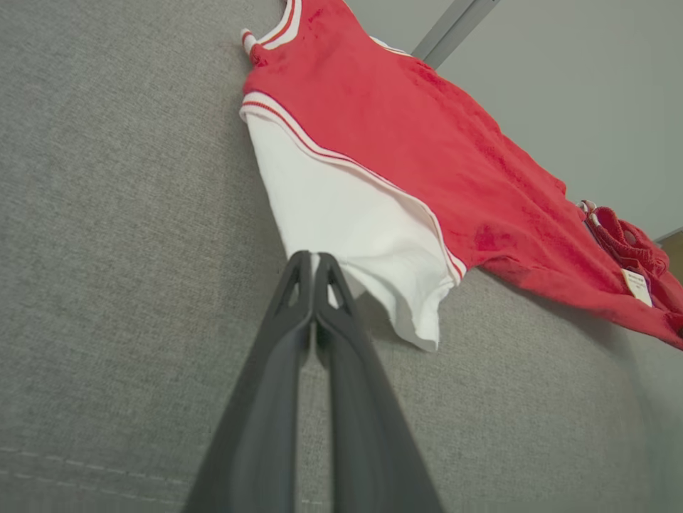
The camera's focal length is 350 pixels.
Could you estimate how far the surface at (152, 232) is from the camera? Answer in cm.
Roughly 12 cm.
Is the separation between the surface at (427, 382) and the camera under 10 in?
yes
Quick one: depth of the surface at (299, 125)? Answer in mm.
It's about 183 mm away.
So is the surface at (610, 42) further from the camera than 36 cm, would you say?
yes
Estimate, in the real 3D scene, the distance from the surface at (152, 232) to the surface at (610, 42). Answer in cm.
Straight line: 79 cm.
